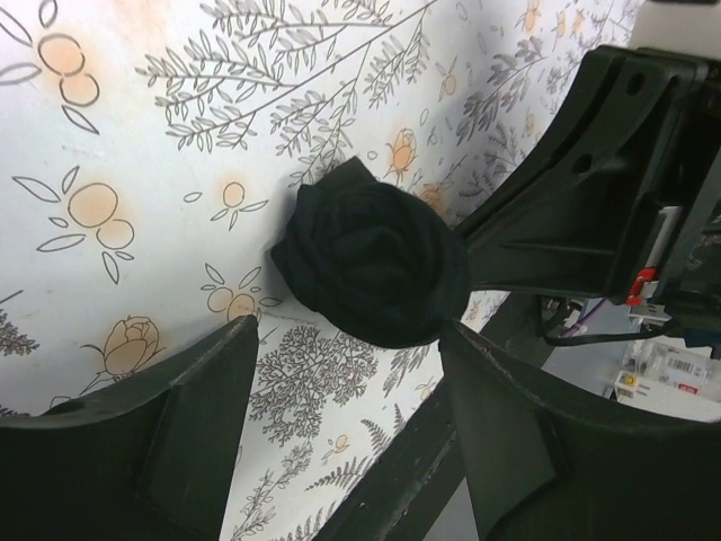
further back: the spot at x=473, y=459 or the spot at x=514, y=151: the spot at x=514, y=151
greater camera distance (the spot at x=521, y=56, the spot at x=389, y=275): the spot at x=521, y=56
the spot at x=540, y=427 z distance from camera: 71 mm
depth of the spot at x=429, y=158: 221 mm
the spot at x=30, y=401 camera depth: 119 mm
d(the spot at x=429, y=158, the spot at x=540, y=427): 172 mm
